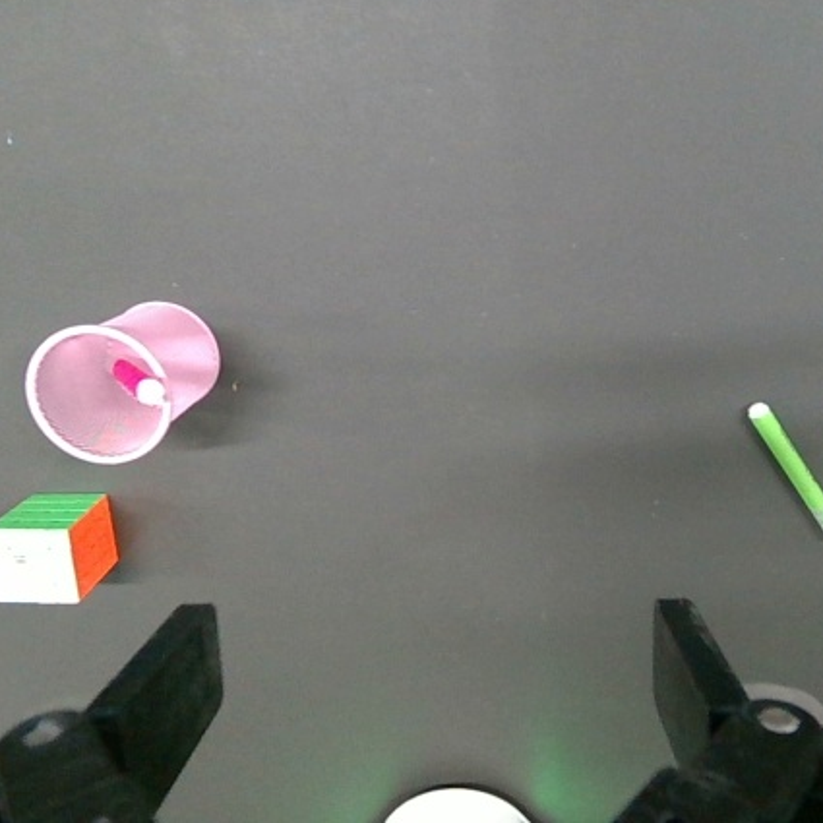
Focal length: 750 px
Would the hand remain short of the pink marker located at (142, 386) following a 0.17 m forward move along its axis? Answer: yes
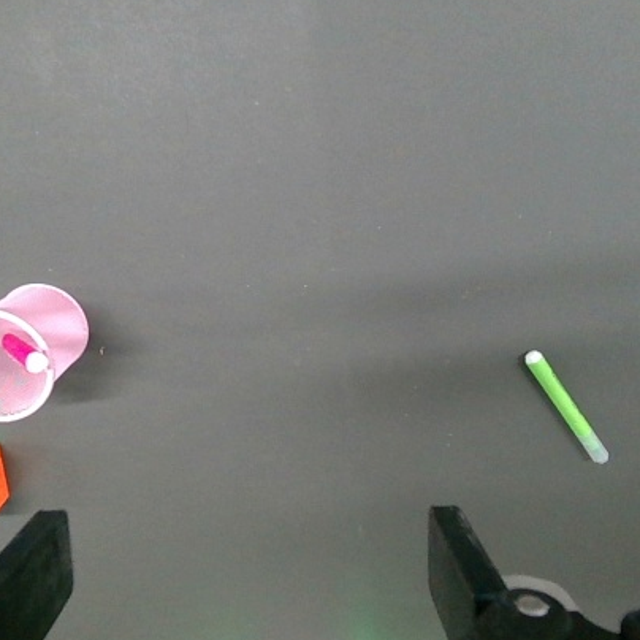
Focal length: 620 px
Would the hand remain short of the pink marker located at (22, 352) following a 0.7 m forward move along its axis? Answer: no
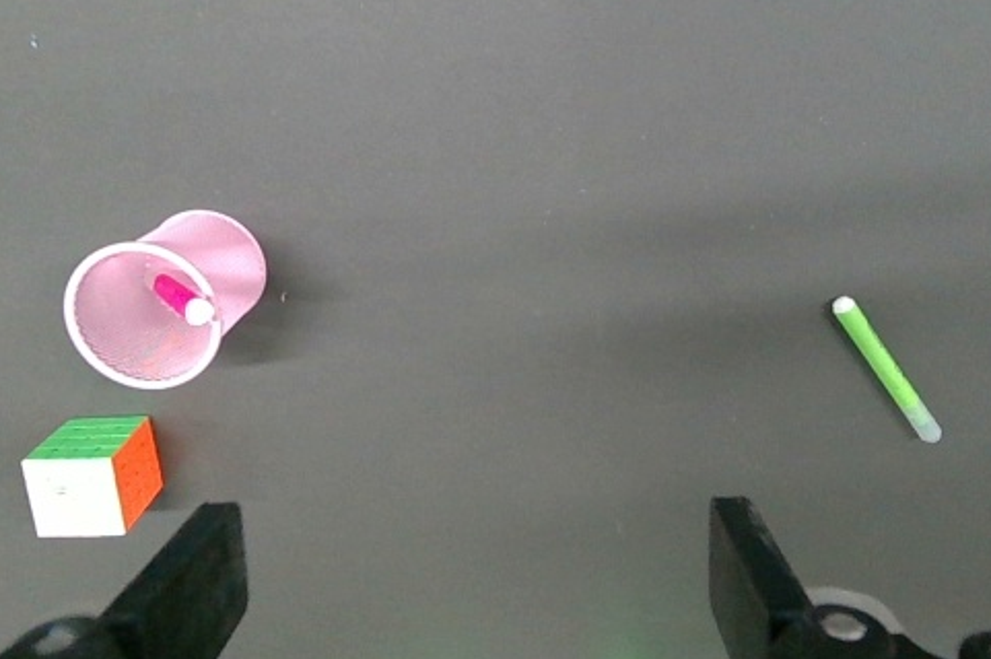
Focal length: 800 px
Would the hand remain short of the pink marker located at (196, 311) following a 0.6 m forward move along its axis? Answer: no
